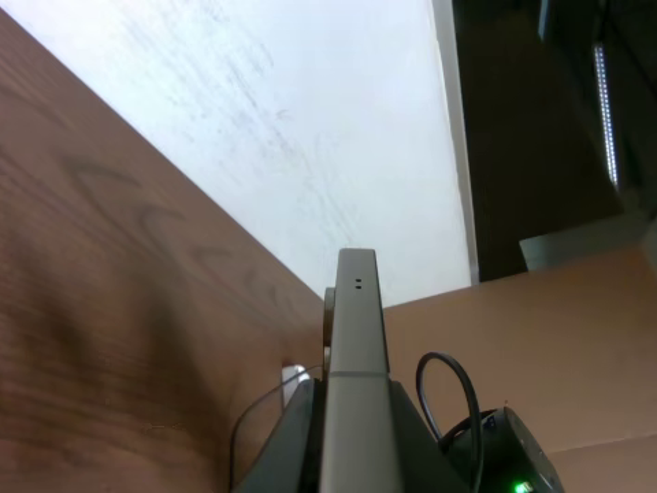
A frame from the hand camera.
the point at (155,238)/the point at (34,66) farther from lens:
point at (155,238)
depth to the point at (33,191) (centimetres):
37.6
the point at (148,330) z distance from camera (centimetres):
46.5
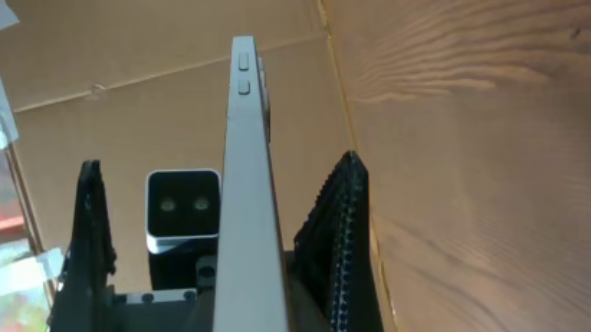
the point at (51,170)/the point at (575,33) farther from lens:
point at (51,170)
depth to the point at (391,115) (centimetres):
64.9
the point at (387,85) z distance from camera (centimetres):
63.2
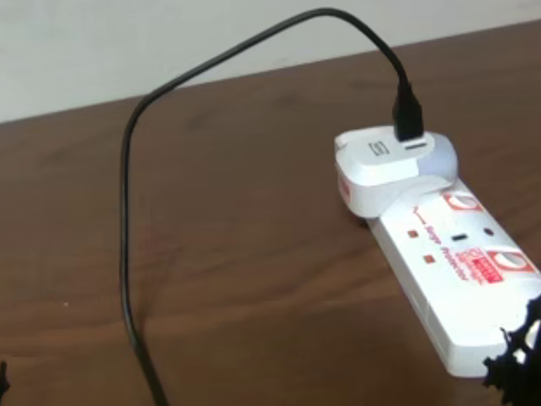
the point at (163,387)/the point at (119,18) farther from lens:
point at (119,18)
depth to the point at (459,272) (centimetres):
30.3
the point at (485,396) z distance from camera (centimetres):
27.2
